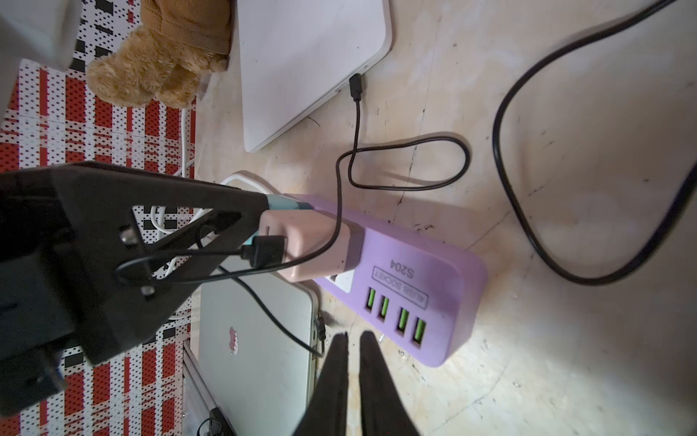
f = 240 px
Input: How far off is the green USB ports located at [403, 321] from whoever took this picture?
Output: The camera is 12.6 cm from the green USB ports located at [403, 321].
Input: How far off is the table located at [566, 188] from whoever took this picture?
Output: The camera is 10.4 cm from the table located at [566, 188].
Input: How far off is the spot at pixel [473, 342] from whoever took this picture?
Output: The camera is 12.9 cm from the spot at pixel [473, 342].
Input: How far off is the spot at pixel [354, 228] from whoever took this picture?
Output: The camera is 13.7 cm from the spot at pixel [354, 228].
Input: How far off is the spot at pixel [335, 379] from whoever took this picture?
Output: The camera is 7.3 cm from the spot at pixel [335, 379].
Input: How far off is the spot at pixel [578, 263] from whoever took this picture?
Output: The camera is 10.1 cm from the spot at pixel [578, 263].
